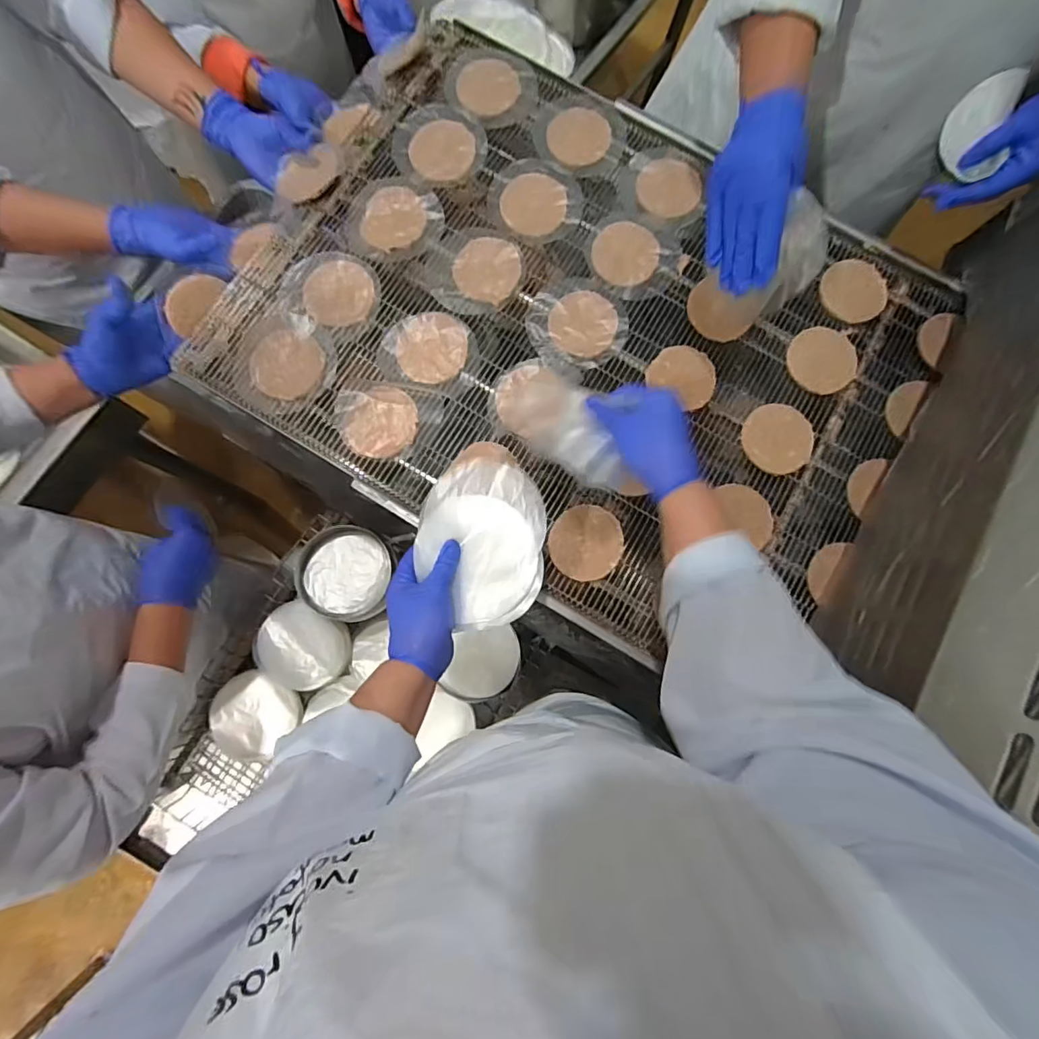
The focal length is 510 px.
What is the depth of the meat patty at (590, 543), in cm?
57.0
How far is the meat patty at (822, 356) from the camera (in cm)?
62.7
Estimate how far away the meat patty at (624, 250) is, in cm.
64.6
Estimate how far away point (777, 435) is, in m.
0.600
